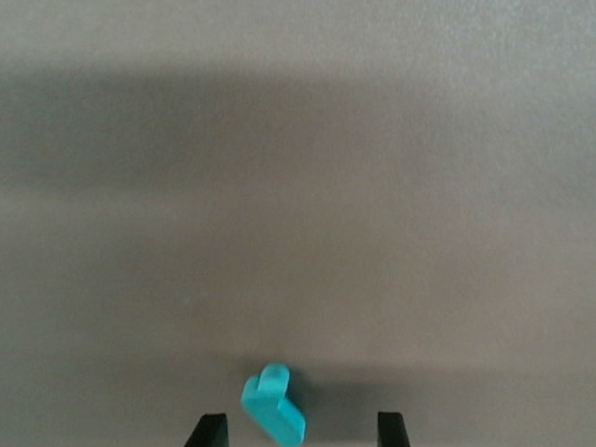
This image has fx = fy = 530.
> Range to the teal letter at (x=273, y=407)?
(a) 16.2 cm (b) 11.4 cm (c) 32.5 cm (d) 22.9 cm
a
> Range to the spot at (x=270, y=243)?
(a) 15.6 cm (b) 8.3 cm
a
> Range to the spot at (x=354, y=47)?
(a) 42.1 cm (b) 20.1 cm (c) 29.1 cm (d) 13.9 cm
d
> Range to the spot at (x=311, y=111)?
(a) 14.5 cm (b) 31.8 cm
a
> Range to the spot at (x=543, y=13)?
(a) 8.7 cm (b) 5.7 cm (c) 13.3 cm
c
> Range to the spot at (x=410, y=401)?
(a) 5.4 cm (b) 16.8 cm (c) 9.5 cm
b
